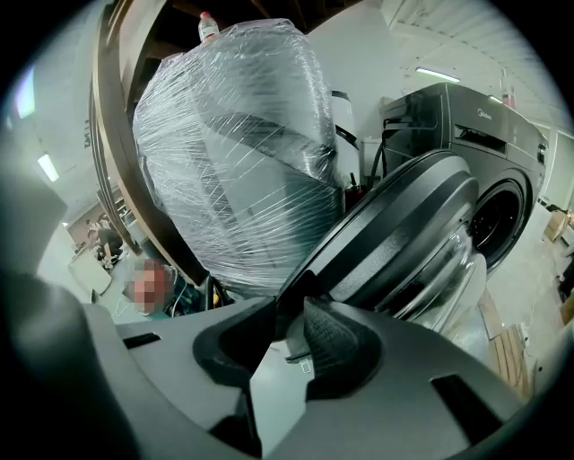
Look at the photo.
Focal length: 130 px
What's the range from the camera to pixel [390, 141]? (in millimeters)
480 millimeters, roughly.

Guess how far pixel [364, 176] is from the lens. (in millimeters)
I'd say 1096 millimeters.

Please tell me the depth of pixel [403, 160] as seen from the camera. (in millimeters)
Pixel [403, 160] sits about 412 millimeters away.

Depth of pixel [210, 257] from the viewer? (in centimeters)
The depth is 50.7 centimeters.

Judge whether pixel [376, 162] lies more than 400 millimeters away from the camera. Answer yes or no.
Yes.

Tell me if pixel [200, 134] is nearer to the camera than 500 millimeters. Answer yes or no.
Yes.

